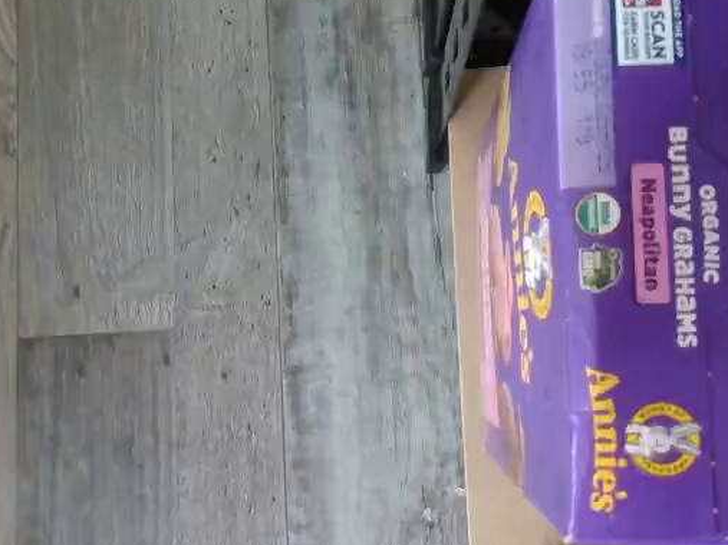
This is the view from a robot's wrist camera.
depth of the floor @ (158,257) = 19 in
camera-to-surface at (218,499) distance = 18 in
the surface at (216,469) depth = 18 in
lens-to-surface at (349,499) distance = 18 in
estimated 3D distance, the surface at (454,413) to the floor @ (158,257) = 7 in
